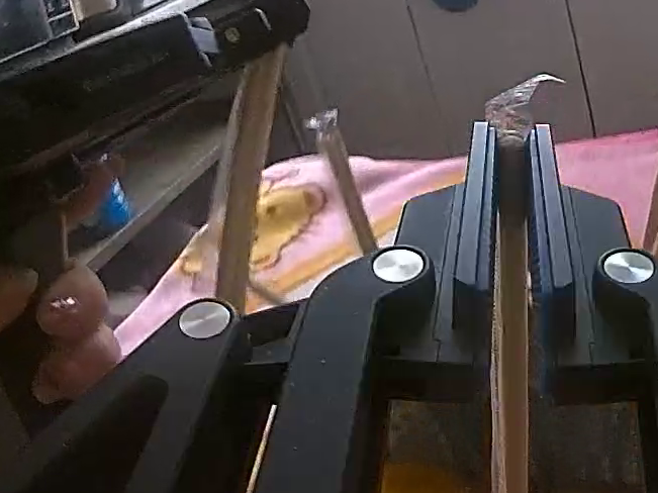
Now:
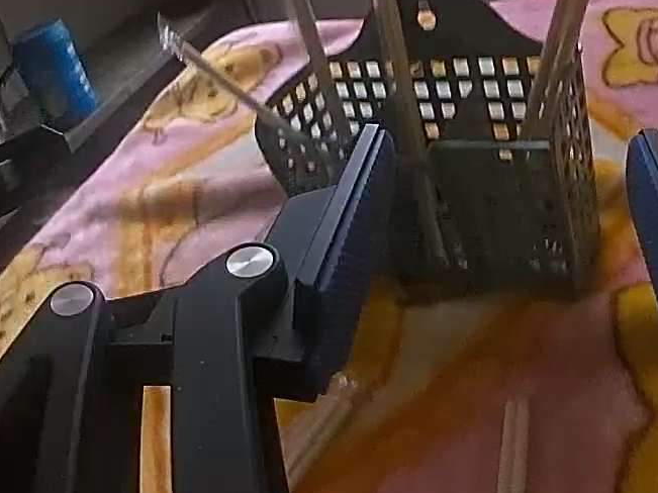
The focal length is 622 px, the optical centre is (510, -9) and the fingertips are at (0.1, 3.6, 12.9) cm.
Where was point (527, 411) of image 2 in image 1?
out of view
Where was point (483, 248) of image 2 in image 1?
[550, 446]
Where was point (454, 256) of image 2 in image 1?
[520, 453]
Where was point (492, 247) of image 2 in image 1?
[560, 445]
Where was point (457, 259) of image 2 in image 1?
[523, 456]
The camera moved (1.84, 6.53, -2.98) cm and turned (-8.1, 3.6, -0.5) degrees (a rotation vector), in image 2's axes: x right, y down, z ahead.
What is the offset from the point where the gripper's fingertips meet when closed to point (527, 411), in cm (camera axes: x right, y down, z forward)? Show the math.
In image 1: out of view, so can't triangulate
Depth by eye ≈ 24.1 cm
Right of the camera ≈ 0.8 cm
Down from the camera ≈ 19.6 cm
From the fingertips = (right, down, depth) − fingertips = (0.8, 19.6, 24.1) − (0.1, 3.6, 12.9) = (0.7, 16.0, 11.2) cm
Would closing now pinch that exact spot? no
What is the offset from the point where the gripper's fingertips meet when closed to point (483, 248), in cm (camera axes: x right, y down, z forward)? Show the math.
In image 1: (550, 446)
Lens distortion: too large to triangulate
Depth by eye ≈ 31.0 cm
Right of the camera ≈ -1.4 cm
Down from the camera ≈ 13.6 cm
From the fingertips = (right, down, depth) − fingertips = (-1.4, 13.6, 31.0) − (0.1, 3.6, 12.9) = (-1.5, 10.0, 18.1) cm
Would closing now pinch that exact spot? no
